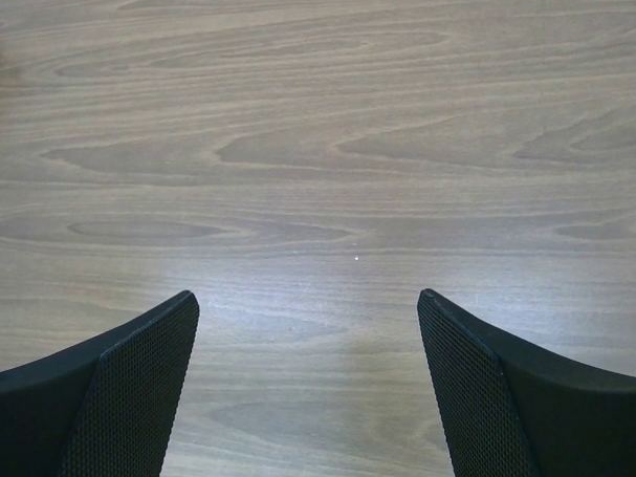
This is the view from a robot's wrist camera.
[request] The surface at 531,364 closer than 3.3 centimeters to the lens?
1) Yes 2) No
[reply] 2
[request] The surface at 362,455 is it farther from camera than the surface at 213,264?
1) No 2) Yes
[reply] 1
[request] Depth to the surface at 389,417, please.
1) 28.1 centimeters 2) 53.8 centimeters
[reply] 1
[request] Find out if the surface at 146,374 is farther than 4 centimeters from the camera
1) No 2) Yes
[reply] 2
